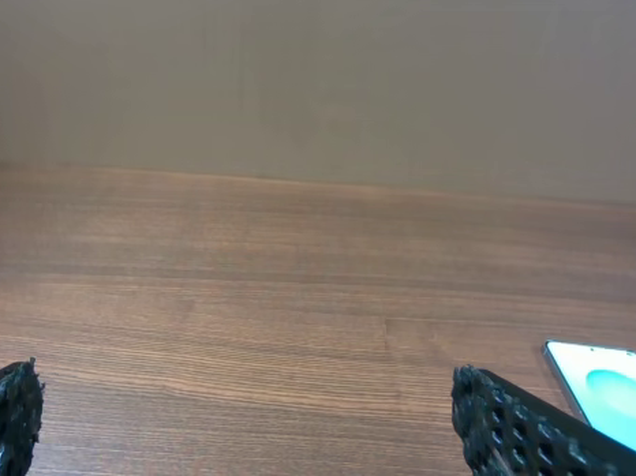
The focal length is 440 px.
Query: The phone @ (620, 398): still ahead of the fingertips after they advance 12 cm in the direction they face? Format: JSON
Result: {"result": true}
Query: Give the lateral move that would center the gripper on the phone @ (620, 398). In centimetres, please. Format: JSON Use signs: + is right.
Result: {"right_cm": 25.4}
